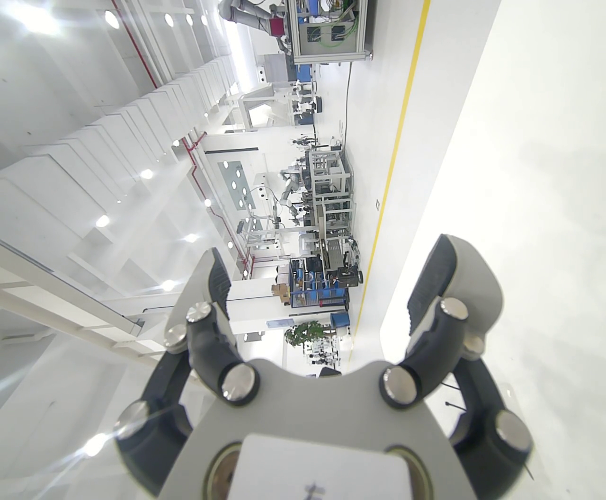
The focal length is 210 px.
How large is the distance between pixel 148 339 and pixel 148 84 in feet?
35.98

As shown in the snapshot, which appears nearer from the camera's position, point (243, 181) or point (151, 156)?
point (151, 156)

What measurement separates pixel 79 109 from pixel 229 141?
5.30m

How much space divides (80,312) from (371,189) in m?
7.34

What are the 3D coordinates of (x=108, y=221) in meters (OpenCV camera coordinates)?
(-7.842, -0.454, 7.785)

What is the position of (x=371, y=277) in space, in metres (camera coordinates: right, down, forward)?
(0.844, 0.726, 3.558)

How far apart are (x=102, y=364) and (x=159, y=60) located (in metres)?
12.29

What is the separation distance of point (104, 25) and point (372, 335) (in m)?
13.65

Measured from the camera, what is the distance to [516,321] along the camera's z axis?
245 millimetres

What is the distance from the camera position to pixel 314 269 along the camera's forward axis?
603.8cm

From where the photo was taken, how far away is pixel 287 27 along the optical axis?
2441 millimetres

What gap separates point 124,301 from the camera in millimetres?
6588

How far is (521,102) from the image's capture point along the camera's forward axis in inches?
8.60

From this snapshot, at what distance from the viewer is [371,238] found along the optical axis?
3.26m

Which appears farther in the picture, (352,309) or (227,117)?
(227,117)

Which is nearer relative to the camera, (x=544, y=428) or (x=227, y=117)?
(x=544, y=428)

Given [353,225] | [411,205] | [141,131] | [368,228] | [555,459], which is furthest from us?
[141,131]

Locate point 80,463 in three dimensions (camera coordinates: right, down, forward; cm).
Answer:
(-640.1, 609.5, 545.1)

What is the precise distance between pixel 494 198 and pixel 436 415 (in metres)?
0.46

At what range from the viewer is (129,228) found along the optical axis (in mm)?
8300

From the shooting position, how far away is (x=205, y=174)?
12.03 m

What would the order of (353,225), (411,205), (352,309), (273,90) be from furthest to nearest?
(273,90) → (352,309) → (353,225) → (411,205)

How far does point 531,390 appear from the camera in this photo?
0.23m
